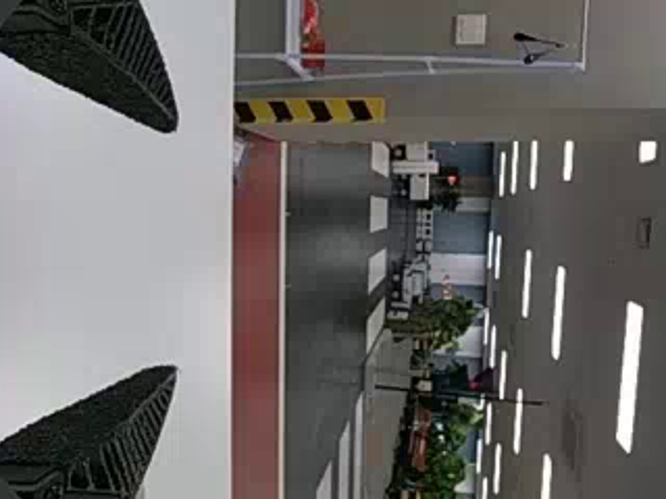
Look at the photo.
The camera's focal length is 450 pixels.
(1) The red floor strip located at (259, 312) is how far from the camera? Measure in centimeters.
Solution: approx. 292.7 centimeters
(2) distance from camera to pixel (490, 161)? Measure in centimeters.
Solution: approx. 1056.1 centimeters
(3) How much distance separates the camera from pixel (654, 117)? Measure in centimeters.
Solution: approx. 187.5 centimeters
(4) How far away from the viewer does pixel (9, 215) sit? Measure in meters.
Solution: approx. 0.304 meters
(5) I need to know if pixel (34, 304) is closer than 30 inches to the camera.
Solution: yes
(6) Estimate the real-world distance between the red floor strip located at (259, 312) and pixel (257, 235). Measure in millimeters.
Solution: approx. 499 millimeters
